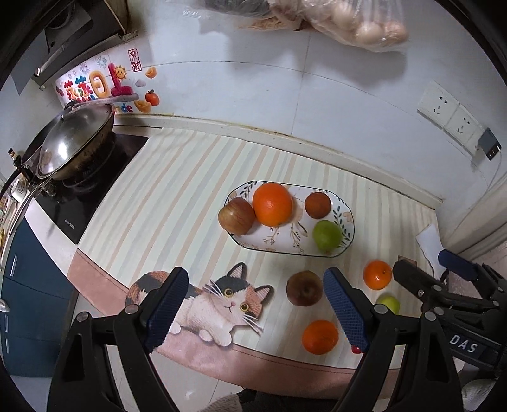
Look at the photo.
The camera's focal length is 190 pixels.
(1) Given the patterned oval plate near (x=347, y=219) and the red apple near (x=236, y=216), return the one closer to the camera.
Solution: The red apple is closer.
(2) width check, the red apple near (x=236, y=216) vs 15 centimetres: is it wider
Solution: no
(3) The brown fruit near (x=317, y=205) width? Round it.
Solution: That'd be about 5 centimetres.
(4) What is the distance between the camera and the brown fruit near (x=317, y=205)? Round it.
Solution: 37 centimetres or so.
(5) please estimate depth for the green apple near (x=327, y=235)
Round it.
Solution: Around 34 centimetres.
